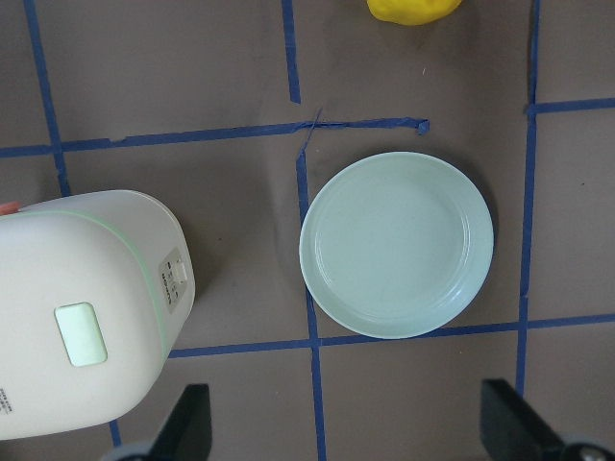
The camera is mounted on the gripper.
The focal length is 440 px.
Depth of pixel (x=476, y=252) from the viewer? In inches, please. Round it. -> 18 in
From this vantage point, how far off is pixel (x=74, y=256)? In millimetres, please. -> 291 mm
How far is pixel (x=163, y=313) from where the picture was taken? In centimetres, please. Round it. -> 34 cm
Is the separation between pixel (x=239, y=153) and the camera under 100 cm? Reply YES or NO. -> YES
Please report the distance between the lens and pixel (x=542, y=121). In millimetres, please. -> 453 mm
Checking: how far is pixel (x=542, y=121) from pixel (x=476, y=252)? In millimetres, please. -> 149 mm
